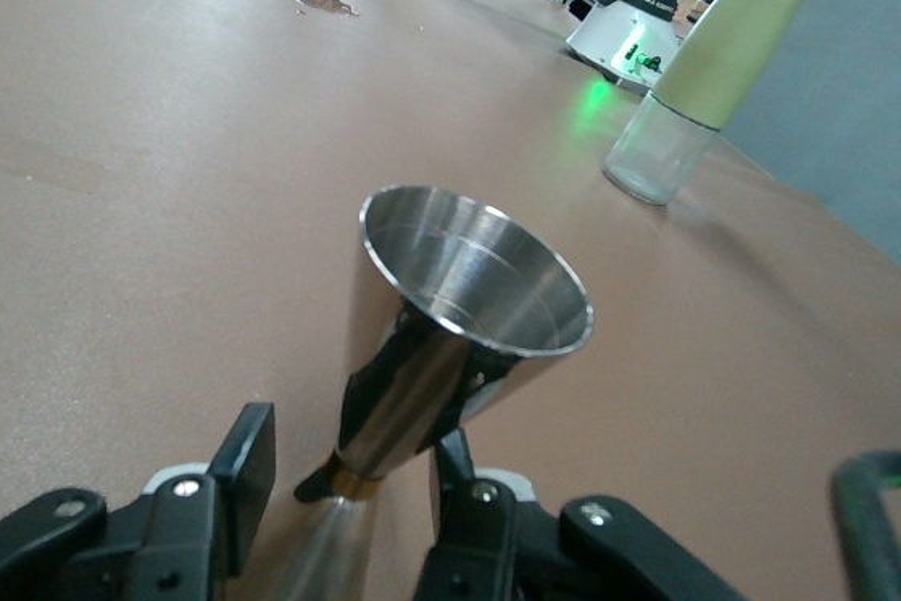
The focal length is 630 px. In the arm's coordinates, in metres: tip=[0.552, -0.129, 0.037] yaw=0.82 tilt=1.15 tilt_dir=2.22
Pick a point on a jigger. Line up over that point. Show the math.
Jigger: pixel (466, 303)
Going straight down, the gripper lands at: (351, 458)
Error right in the image ≈ 0.003 m
Error up in the image ≈ -0.006 m, ignoring height (the point only appears above the landing spot because of the viewpoint)
Image right, in the arm's axes = (cos(yaw), sin(yaw)) = (cos(0.82), sin(0.82)) = (0.682, 0.731)
Image up, in the arm's axes = (-sin(yaw), cos(yaw)) = (-0.731, 0.682)
Move = error right × image right + error up × image up = 0.003 × (0.682, 0.731) + (-0.006) × (-0.731, 0.682) = (0.006, -0.002) m
New position = tip + move = (0.552, -0.129) + (0.006, -0.002) = (0.558, -0.131) m
Distance to move = √(0.006² + (-0.002)²) = 0.006 m
Lined up already (within 0.02 m)? 0.006 < 0.02, so yes
